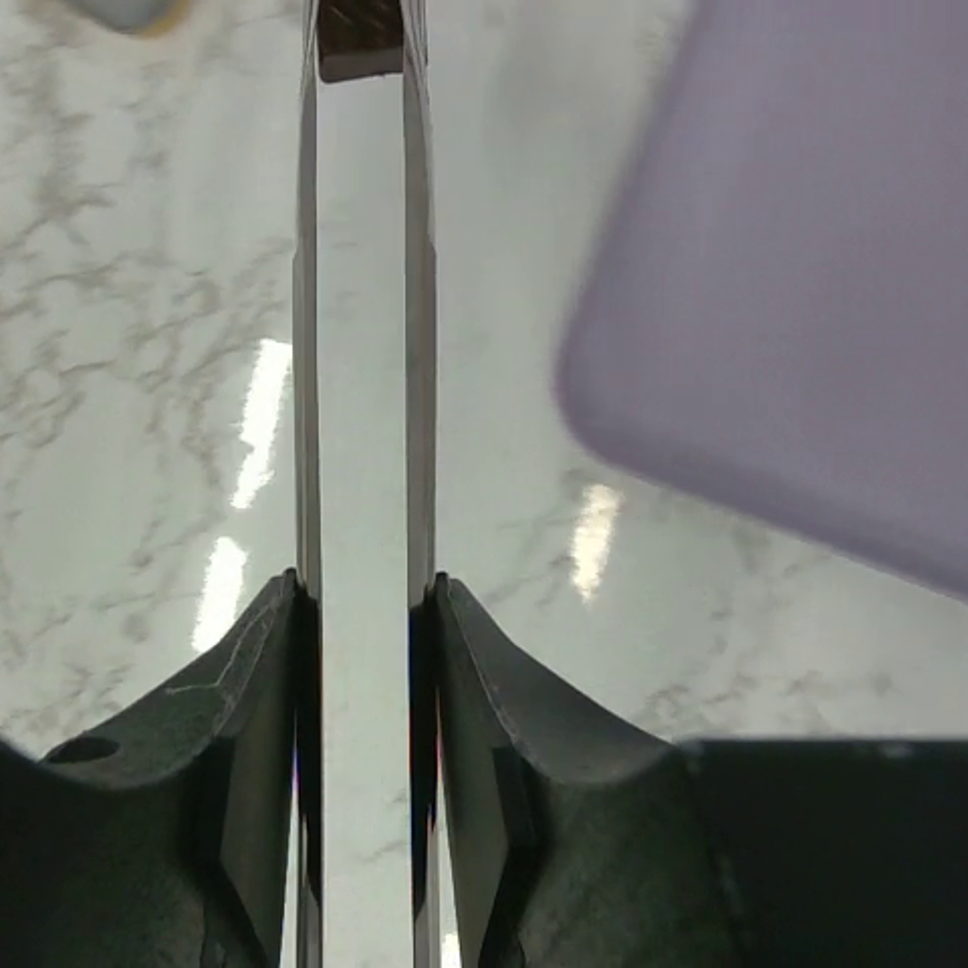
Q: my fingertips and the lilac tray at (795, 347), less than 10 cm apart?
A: no
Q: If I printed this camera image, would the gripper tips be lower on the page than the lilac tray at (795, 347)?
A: yes
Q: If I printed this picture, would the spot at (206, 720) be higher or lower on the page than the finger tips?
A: lower
